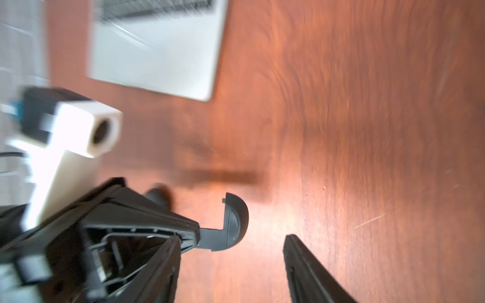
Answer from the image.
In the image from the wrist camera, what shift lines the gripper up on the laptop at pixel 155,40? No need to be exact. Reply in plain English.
In the plane normal to the approach direction, the tool must move to align with the laptop at pixel 155,40 by 12 cm left and 11 cm up.

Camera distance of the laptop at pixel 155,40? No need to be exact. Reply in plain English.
The camera depth at the laptop at pixel 155,40 is 26 cm.

